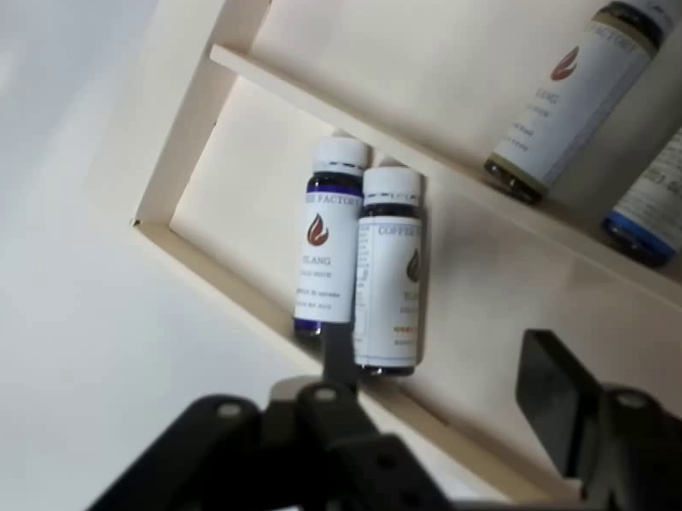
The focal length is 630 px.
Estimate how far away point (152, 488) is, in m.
0.095
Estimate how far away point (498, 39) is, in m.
0.235
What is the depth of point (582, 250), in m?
0.206
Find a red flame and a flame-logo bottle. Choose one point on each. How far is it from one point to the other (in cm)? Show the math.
Red flame: at (316, 231), depth ≈ 25.8 cm
Flame-logo bottle: at (335, 197), depth ≈ 25.2 cm
Difference across the image ≈ 1.5 cm
Depth difference = 25.8 − 25.2 = 0.6 cm
Distance = √(difference across the image² + depth difference²) = √(1.5² + 0.6²) = 1.6 cm
